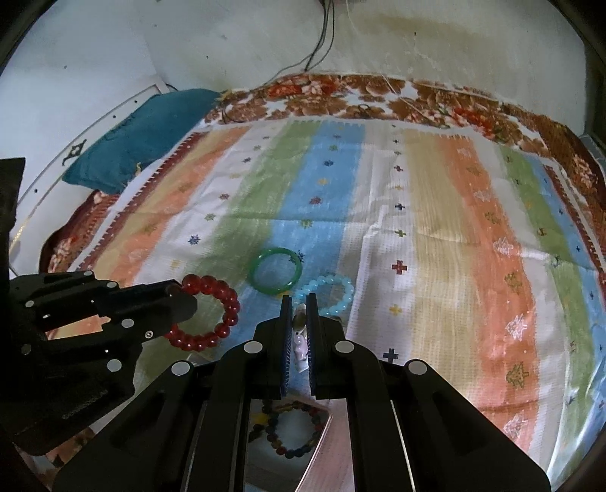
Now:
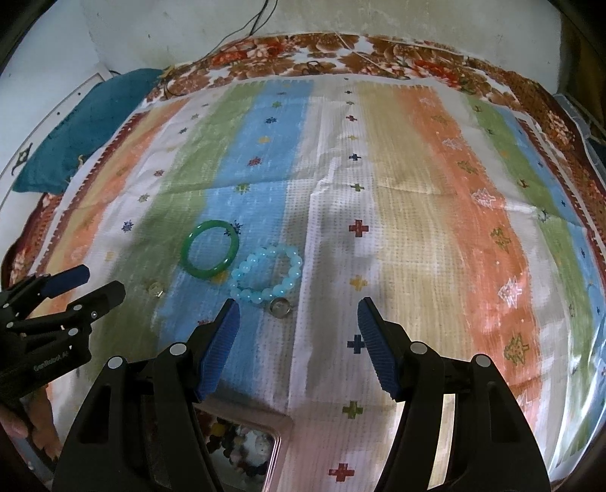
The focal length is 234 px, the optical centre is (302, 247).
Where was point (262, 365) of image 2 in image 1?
hidden
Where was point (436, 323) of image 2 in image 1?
[452, 346]
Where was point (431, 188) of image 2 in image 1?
[460, 237]
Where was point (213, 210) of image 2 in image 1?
[278, 239]
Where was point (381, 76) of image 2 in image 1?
[424, 124]
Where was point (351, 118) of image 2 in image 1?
[398, 168]
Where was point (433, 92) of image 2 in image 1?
[470, 142]
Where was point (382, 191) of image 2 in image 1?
[420, 238]
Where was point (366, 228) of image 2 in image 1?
[405, 267]
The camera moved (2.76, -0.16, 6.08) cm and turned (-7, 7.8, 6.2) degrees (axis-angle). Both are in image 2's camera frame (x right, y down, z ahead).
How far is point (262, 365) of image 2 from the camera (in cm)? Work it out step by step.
Match in image 1: hidden, so can't triangulate
Estimated depth ≈ 18.2 cm
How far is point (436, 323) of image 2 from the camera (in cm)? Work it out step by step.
Match in image 1: (452, 346)
Lens distortion: too large to triangulate
Estimated depth ≈ 18.1 cm
